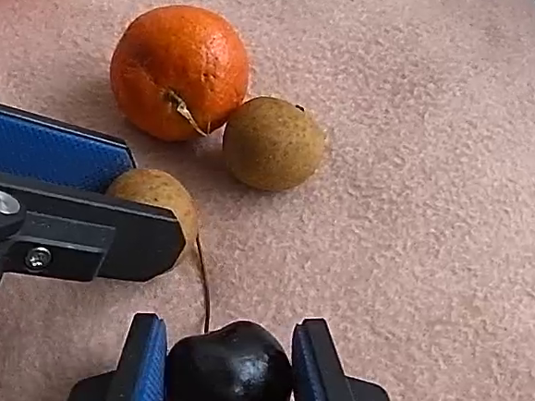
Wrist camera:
Answer: to be horizontally centred in the photo, the small orange fruit near (179, 66) moves right.
Vertical direction of the dark cherry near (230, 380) from the small orange fruit near (179, 66) in the frame: down
